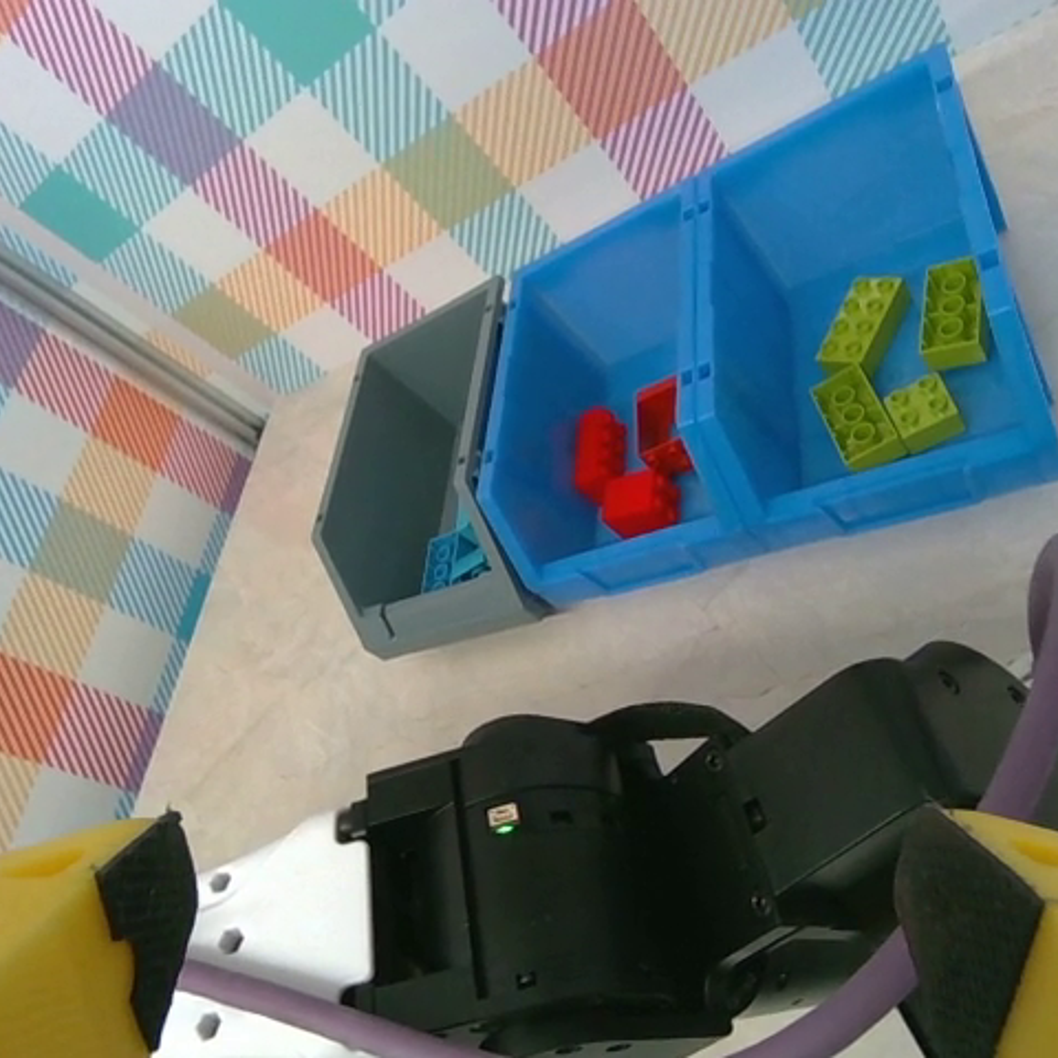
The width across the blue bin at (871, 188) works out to 155mm.
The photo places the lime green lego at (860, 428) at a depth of 490mm.
